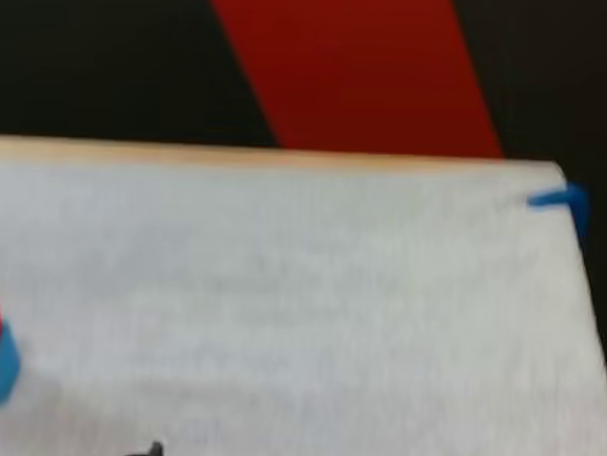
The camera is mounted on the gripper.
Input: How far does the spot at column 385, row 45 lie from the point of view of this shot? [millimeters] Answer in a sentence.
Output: The range from the camera to the spot at column 385, row 45 is 1128 mm.
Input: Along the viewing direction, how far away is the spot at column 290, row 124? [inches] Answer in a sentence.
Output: Relative to the camera, the spot at column 290, row 124 sits at a depth of 47.8 in.
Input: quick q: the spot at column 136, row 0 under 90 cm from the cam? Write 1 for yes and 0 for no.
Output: 0
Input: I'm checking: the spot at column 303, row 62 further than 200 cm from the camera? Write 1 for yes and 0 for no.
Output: 0
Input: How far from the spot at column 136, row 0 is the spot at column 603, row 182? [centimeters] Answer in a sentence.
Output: The estimated distance from the spot at column 136, row 0 to the spot at column 603, row 182 is 66.4 cm.
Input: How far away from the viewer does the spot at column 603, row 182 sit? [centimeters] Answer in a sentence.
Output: The spot at column 603, row 182 is at a depth of 119.5 cm.
